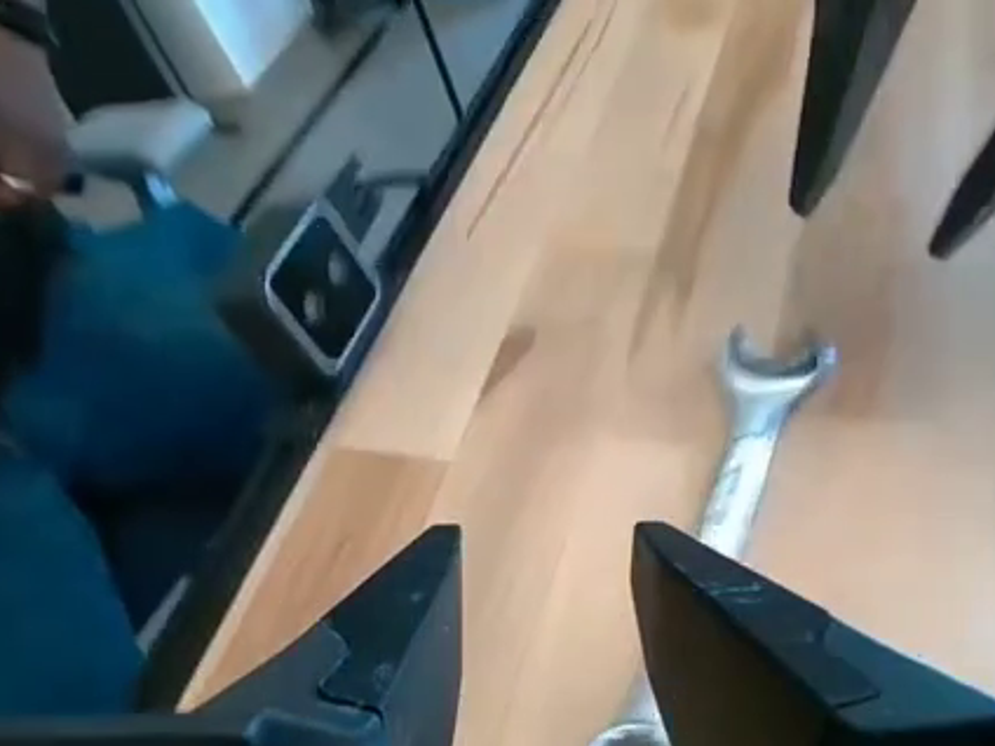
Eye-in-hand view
Q1. The wrench: still ahead of the fingertips after they advance 1.9 inches in the direction they face?
A. No B. Yes
A1. B

Q2. Side of the wrench with respect to the end effector: left or right?
A. right B. left
A2. A

